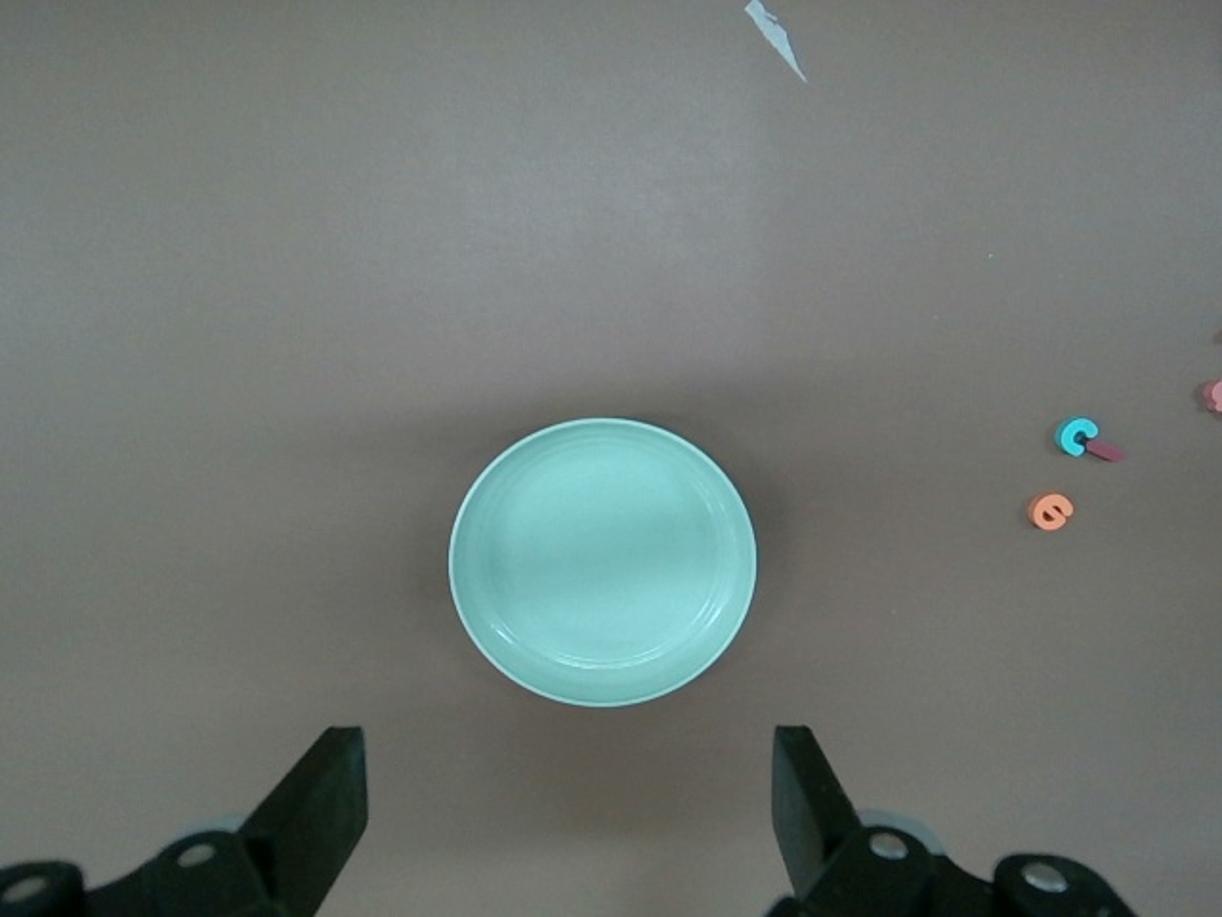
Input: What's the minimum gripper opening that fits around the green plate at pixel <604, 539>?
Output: About 0.196m.
